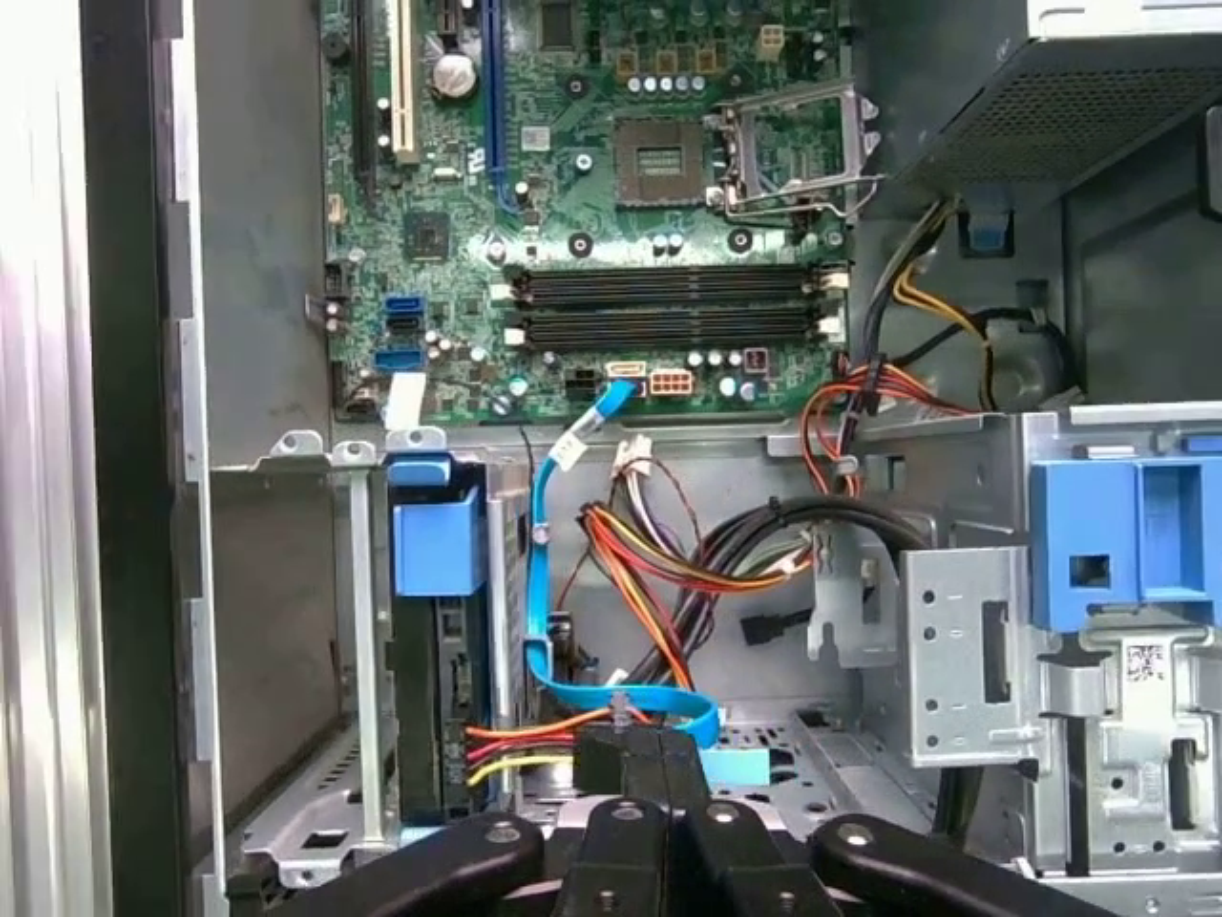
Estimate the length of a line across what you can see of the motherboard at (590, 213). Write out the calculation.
Actual size ≈ 24.0 cm
Edge pixels: (327, 213), (852, 213)
Size in the image = 852 - 327 = 525 px
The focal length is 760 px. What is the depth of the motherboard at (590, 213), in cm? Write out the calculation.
Depth = focal length · actual size / size in the image = 760 · 24.0 / 525 = 34.7 cm
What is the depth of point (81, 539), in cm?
37.3
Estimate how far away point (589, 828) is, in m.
0.108
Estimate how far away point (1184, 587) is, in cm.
20.3
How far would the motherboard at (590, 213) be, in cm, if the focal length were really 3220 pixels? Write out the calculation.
Depth = focal length · actual size / size in the image = 3220 · 24.0 / 525 = 147.2 cm
